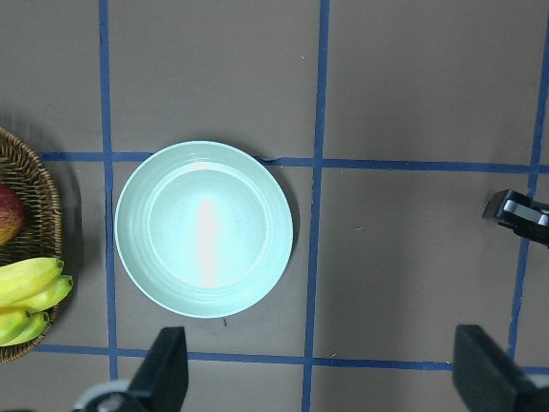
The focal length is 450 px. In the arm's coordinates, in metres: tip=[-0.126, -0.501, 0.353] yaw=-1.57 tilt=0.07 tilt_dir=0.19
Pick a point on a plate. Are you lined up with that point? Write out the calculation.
Plate: pixel (205, 221)
Spot straight below the gripper: (309, 218)
Offset right in the image ≈ -0.120 m
Offset up in the image ≈ 0.000 m
Image right, in the arm's axes = (cos(yaw), sin(yaw)) = (cos(-1.57), sin(-1.57)) = (0.001, -1.000)
Image up, in the arm's axes = (-sin(yaw), cos(yaw)) = (1.000, 0.001)
Move = offset right × image right + offset up × image up = -0.120 × (0.001, -1.000) + 0.000 × (1.000, 0.001) = (0.000, 0.120) m
Target = tip + move = (-0.126, -0.501) + (0.000, 0.120) = (-0.126, -0.381) m
Length of the move = √(0.000² + 0.120²) = 0.120 m
Lined up (within 0.02 m)? 0.120 ≥ 0.02, so no
